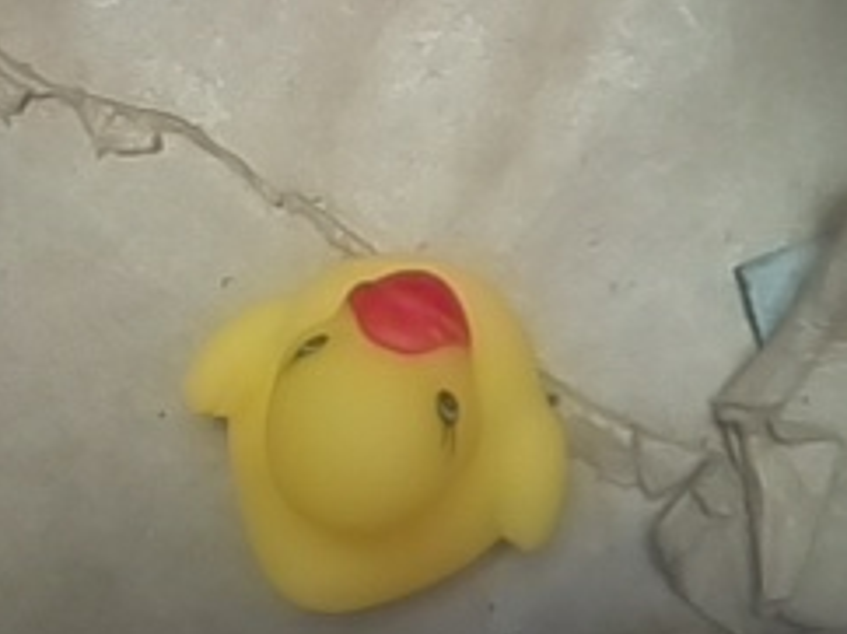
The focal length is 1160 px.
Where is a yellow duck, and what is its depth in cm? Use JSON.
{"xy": [376, 394], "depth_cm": 9.4}
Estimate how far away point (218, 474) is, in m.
0.118
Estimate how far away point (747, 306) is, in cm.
11.8
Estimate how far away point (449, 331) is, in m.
0.096
